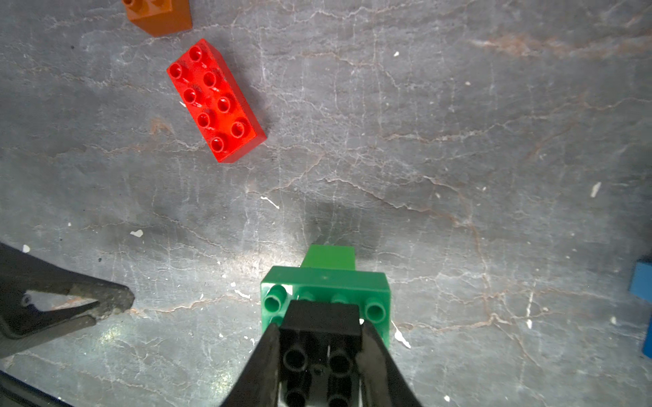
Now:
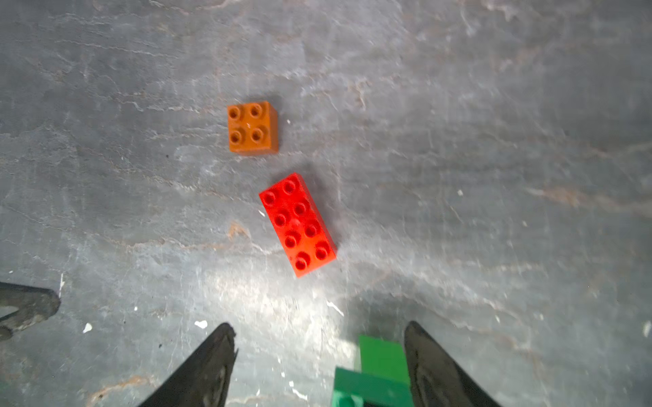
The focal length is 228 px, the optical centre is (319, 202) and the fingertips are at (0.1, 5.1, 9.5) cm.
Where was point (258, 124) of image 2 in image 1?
out of view
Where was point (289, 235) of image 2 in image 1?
[201, 113]
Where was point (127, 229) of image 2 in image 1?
[45, 139]
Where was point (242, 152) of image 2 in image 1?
[149, 29]
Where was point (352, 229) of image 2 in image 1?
[280, 112]
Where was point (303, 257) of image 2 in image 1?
[219, 137]
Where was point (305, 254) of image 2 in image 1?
[221, 133]
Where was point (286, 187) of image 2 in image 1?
[192, 54]
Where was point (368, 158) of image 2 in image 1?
[293, 23]
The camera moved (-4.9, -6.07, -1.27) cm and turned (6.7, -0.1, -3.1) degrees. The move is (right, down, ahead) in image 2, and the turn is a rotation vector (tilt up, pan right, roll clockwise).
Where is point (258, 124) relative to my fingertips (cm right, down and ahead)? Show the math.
Same point in image 1: out of view, so can't triangulate
Estimated depth ≈ 16.5 cm
Right of the camera ≈ -4.4 cm
Down from the camera ≈ -5.3 cm
Offset = (right, down, depth) − fingertips = (-4.4, -5.3, 16.5) − (0.1, 5.1, 9.5) = (-4.5, -10.4, 7.0) cm
Would the fingertips close on that exact spot? no
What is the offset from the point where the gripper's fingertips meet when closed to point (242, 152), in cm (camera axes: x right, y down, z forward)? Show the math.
Same point in image 1: (149, 29)
Lens distortion: small
With the camera's turn undone = (149, 29) rotated by (-6.7, 0.1, 3.1) degrees = (171, 60)
Shift in y = 60 − 152 = -92 px
Pixels from centre = 60 − 202 = -142 px
Depth = (focal length × move down − pixels from centre × move ahead) ÷ shift = (228 × (-6.07) − (-142) × (-1.27)) ÷ (-92) = (-1383.96 − 180.34) ÷ (-92) = -1564.3 ÷ (-92) = 17.0 cm
Right of the camera ≈ -5.7 cm
Down from the camera ≈ -3.5 cm
Offset = (right, down, depth) − fingertips = (-5.7, -3.5, 17.0) − (0.1, 5.1, 9.5) = (-5.8, -8.6, 7.5) cm
Would the fingertips close on that exact spot? no
